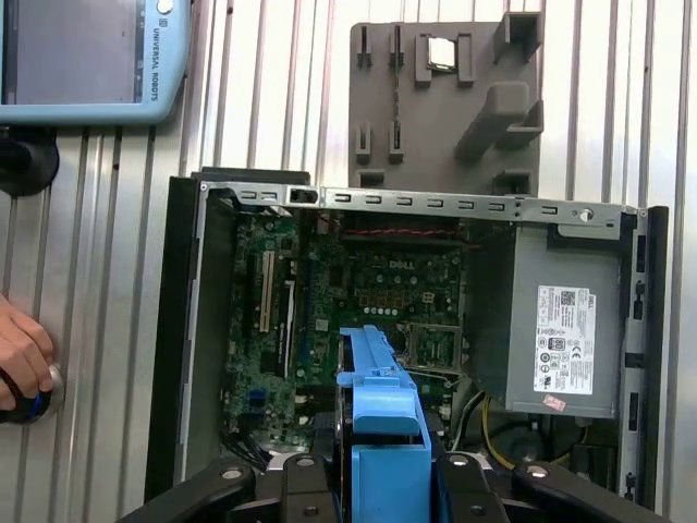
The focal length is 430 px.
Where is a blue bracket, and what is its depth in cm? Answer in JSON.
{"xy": [390, 473], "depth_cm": 11.7}
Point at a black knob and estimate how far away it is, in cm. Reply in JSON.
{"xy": [27, 149], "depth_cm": 49.2}
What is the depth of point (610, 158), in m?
0.477
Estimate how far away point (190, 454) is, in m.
0.329
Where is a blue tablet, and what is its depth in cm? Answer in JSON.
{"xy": [100, 62], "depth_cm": 47.4}
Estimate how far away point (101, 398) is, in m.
0.491
